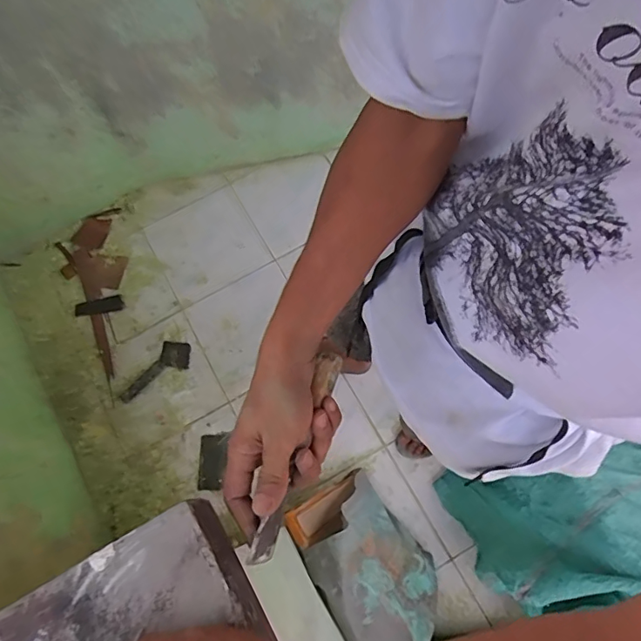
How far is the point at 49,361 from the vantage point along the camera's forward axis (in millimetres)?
1366

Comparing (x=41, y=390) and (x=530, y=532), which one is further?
(x=41, y=390)

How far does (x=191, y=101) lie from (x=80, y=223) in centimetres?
55.7

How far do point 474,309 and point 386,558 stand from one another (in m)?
0.916

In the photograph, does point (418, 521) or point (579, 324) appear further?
point (418, 521)

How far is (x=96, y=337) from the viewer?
55.10 inches

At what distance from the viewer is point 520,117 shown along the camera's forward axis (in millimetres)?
323

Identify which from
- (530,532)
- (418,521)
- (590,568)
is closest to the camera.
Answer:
(590,568)

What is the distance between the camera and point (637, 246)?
24.4 cm

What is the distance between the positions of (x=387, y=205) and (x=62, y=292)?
1.334 meters

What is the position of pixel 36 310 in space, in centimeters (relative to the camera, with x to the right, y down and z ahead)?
(-83.0, -2.9, 144.4)

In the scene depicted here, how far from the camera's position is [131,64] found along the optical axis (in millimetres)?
1127

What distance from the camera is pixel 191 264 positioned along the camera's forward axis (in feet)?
4.714

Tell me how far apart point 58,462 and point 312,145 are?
1.075 m

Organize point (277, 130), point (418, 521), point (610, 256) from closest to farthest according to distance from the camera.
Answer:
point (610, 256) < point (418, 521) < point (277, 130)

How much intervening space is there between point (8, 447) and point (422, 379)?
0.967 meters

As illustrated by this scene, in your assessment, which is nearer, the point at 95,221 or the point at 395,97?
the point at 395,97

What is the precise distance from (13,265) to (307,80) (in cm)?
98.7

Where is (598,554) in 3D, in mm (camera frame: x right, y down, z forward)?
(488, 410, 868)

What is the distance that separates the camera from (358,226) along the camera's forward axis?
1.274ft

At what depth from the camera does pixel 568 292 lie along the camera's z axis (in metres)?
0.280

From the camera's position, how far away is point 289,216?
147.8 centimetres

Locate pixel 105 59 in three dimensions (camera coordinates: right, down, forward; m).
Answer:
(-0.465, -0.564, 1.071)
